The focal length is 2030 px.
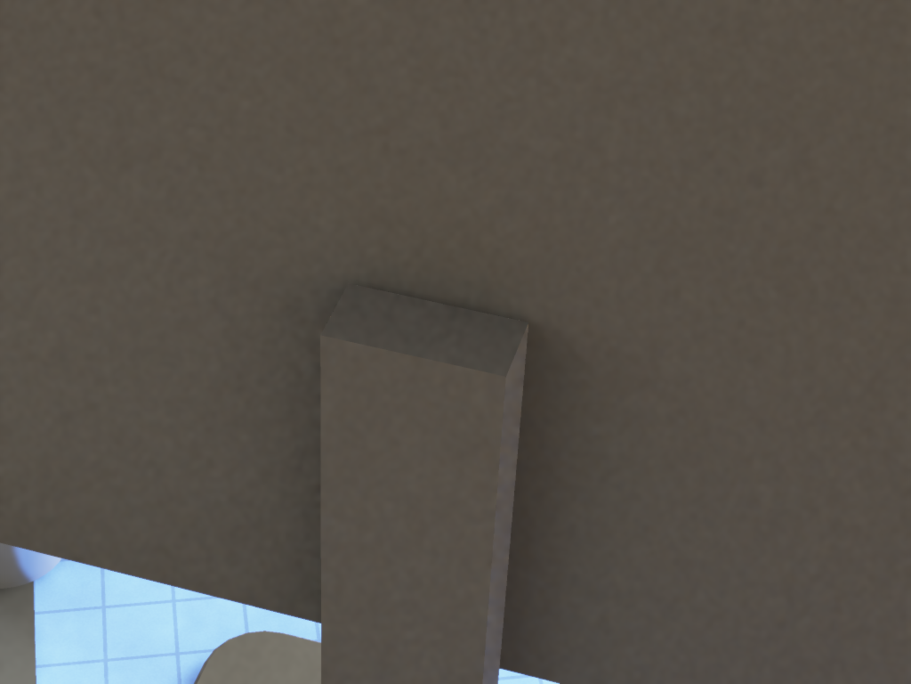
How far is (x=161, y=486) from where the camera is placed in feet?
2.229

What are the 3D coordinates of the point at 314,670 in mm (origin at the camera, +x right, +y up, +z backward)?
(-58, -135, -834)

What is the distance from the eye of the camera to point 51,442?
68.1 centimetres

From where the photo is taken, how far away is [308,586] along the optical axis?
69.0 cm

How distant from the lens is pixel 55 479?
693 mm

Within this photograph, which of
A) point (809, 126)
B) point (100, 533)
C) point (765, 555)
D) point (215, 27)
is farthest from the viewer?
point (100, 533)

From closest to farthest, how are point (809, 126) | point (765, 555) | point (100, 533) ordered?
point (809, 126) → point (765, 555) → point (100, 533)

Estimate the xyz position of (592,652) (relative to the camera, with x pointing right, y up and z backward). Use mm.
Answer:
(45, -102, -670)

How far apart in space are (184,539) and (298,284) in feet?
0.426

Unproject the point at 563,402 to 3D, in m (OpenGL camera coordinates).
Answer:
(0.032, -0.018, -0.604)

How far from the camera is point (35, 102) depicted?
0.590m

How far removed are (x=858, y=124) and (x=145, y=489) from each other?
28.5cm

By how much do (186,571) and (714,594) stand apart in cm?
18.7

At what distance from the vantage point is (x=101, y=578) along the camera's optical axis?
0.881 metres

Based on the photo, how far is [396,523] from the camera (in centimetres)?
61.9

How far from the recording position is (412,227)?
579 mm

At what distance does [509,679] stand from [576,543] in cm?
22.2

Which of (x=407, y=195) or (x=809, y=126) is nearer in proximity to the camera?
(x=809, y=126)

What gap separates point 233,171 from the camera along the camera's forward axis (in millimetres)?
585

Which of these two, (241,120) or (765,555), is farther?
(765,555)

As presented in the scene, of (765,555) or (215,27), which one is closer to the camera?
(215,27)

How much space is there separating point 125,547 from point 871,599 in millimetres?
256

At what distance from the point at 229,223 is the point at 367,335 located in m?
0.056
